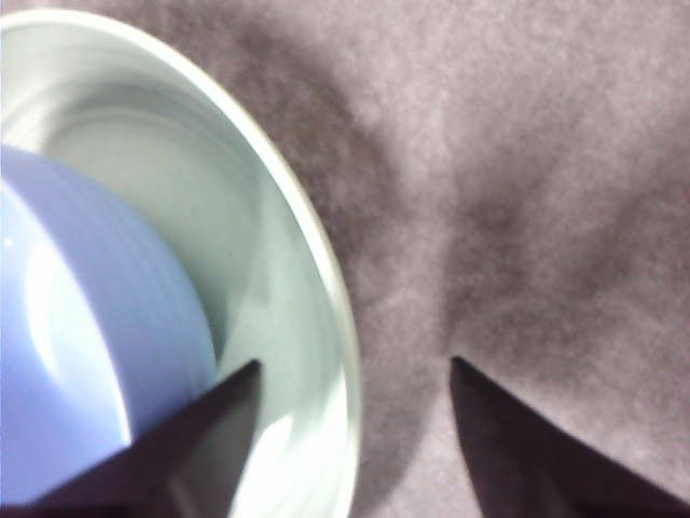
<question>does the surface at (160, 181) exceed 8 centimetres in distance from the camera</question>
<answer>Yes</answer>
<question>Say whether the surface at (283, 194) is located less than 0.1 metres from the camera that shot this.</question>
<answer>No</answer>
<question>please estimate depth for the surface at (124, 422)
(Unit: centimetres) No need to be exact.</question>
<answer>I'd estimate 9 centimetres.</answer>
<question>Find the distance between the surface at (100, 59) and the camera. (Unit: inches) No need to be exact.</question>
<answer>Around 5 inches.</answer>
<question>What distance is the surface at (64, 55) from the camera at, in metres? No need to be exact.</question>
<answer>That's 0.14 metres.</answer>
